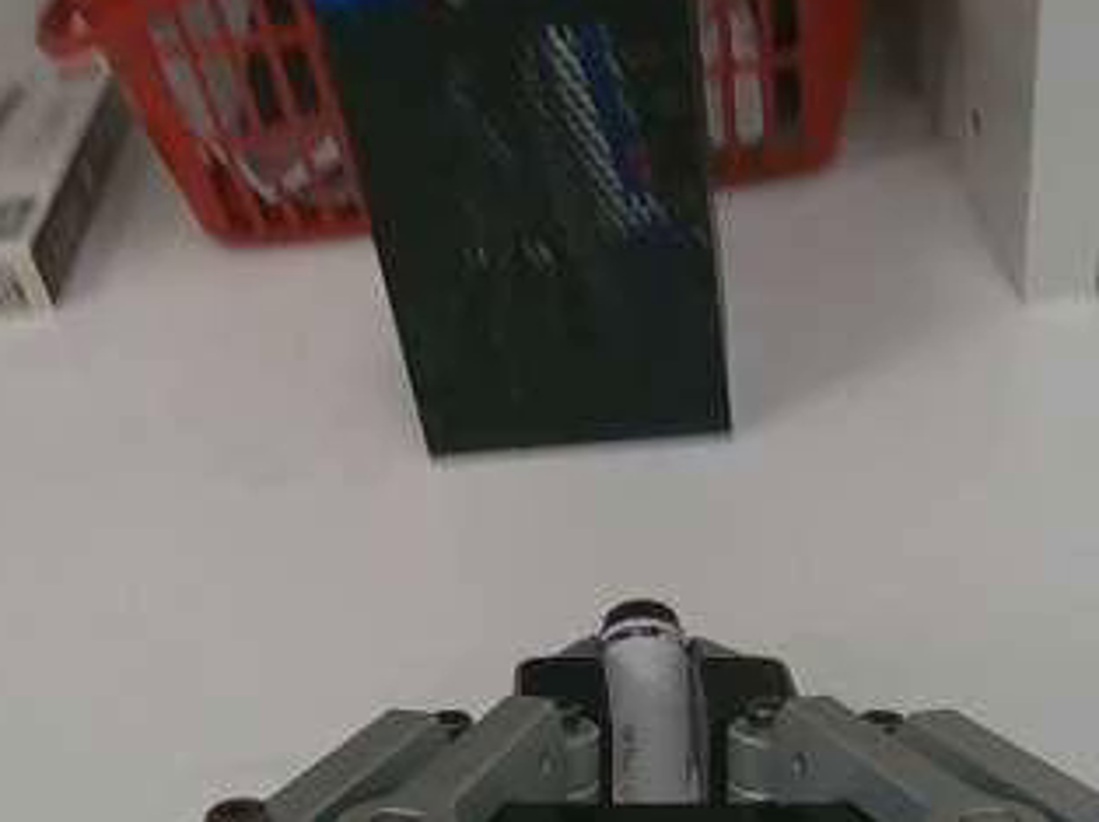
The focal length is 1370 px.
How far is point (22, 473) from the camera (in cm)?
33.8
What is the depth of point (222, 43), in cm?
36.3
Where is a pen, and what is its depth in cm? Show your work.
Location: (645, 718)
Endpoints: (607, 705), (702, 699)
Span in pixels = sqrt((702 - 607)^2 + (705 - 699)^2) = 95 px
Real span: about 1.3 cm
Distance from the camera = focal length * real span / span in pixels = 1370 * 1.3 / 95 = 18.7 cm
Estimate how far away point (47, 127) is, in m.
0.457
